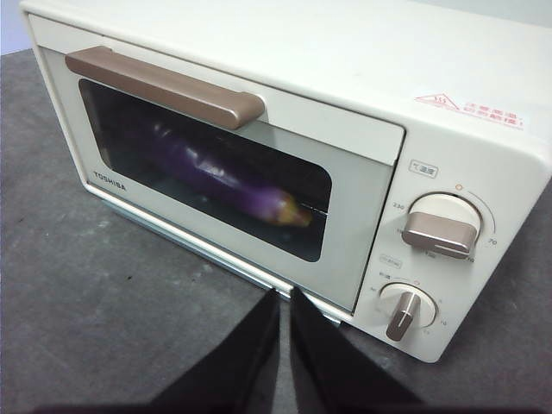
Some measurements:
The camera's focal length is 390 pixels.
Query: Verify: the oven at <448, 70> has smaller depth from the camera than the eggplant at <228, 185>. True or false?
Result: true
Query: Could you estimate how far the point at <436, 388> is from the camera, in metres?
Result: The point at <436, 388> sits 0.294 m from the camera.
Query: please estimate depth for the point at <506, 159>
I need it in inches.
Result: In camera coordinates, the point at <506, 159> has a depth of 6.8 in.
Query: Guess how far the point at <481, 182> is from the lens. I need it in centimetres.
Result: The point at <481, 182> is at a depth of 18.3 cm.
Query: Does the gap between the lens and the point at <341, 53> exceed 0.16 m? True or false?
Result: true
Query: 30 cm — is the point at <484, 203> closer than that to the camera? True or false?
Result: true
